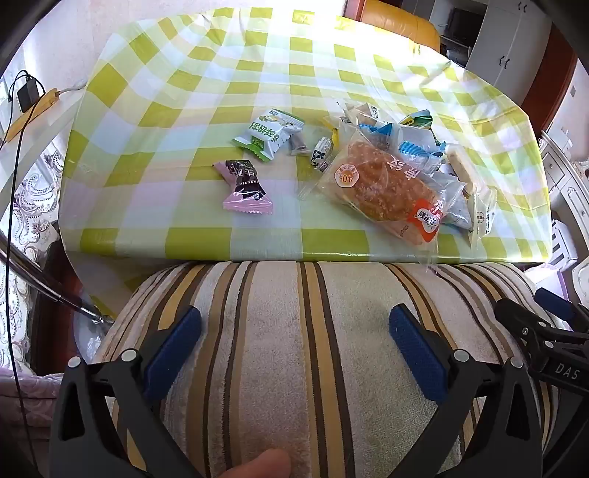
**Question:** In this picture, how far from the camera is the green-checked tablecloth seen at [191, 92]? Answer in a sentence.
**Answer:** Looking through the camera, the green-checked tablecloth seen at [191, 92] is about 29.5 cm away.

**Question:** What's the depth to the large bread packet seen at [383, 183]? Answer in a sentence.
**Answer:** In this image, the depth of the large bread packet seen at [383, 183] is roughly 15.6 cm.

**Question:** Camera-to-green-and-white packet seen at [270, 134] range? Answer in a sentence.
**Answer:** The green-and-white packet seen at [270, 134] has a depth from the camera of 21.3 cm.

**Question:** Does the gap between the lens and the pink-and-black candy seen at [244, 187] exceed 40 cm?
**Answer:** nope

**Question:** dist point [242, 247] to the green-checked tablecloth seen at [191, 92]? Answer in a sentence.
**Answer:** Between point [242, 247] and the green-checked tablecloth seen at [191, 92], the distance is 32.0 cm.

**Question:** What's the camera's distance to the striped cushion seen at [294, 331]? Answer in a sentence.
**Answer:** The photo places the striped cushion seen at [294, 331] at a depth of 10.5 cm.

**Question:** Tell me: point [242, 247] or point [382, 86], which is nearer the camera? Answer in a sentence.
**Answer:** Of point [242, 247] and point [382, 86], the shallower in depth is point [242, 247].

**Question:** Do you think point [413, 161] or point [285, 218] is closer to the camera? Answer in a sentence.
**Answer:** Between point [413, 161] and point [285, 218], the one closer to the camera is point [413, 161].

